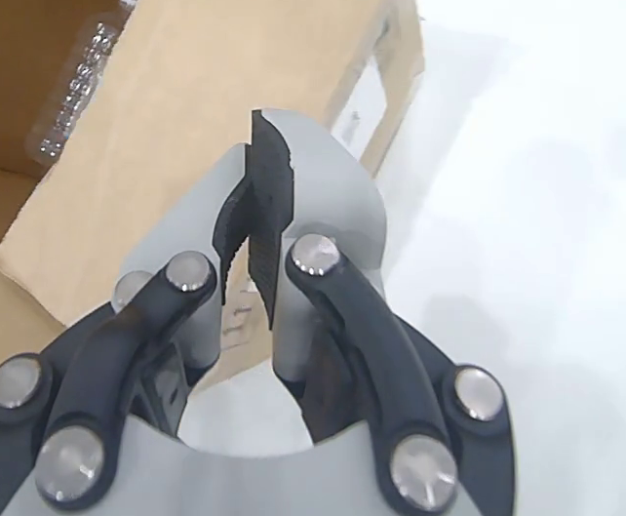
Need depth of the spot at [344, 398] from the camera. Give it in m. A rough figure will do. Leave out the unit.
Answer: 0.09
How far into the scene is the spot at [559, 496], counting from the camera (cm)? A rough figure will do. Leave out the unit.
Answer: 32
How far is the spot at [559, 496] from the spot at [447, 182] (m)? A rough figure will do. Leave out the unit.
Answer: 0.20
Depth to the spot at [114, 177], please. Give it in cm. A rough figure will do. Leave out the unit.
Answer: 22
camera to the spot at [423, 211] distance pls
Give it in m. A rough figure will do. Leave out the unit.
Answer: 0.34
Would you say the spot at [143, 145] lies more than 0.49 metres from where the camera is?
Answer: No
